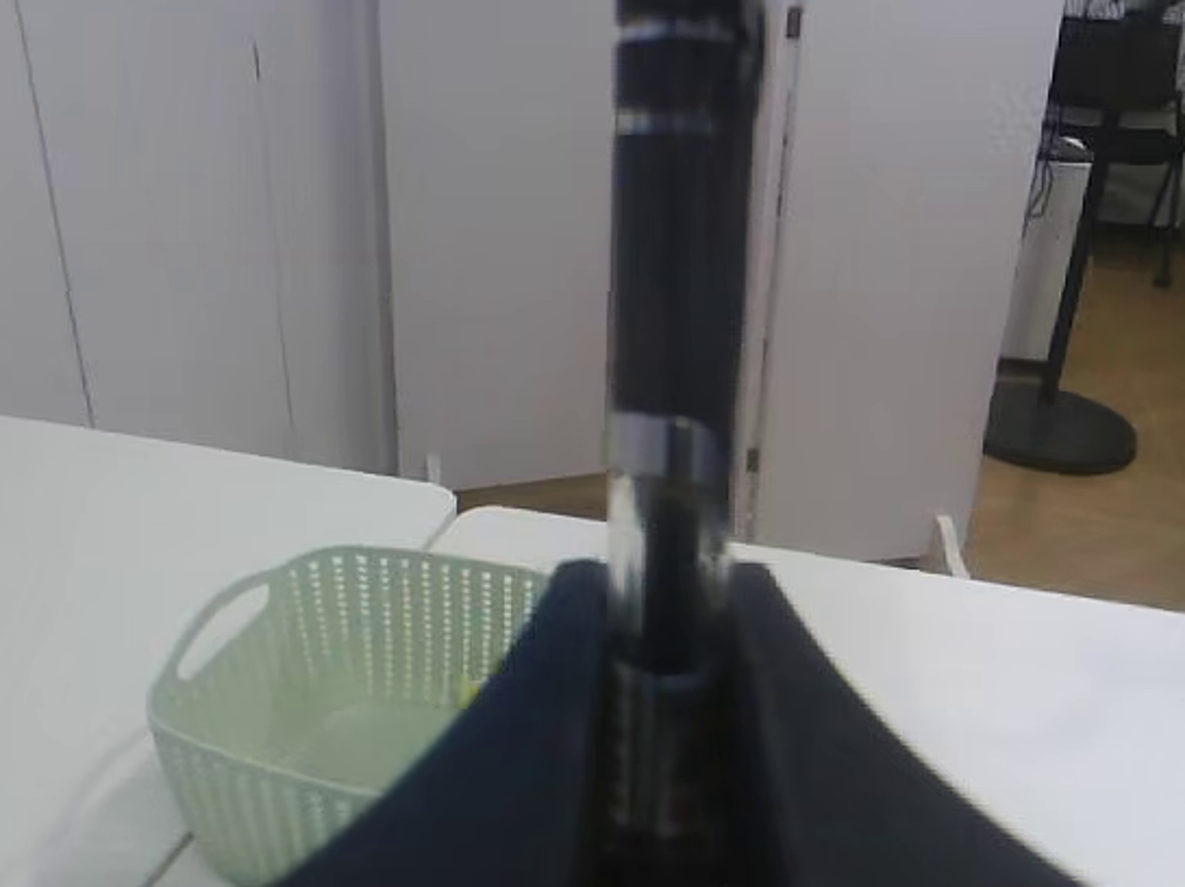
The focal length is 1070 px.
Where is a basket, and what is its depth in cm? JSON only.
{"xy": [285, 733], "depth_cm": 53.9}
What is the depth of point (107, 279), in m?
1.206
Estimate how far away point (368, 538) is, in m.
0.725
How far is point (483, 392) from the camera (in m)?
1.933
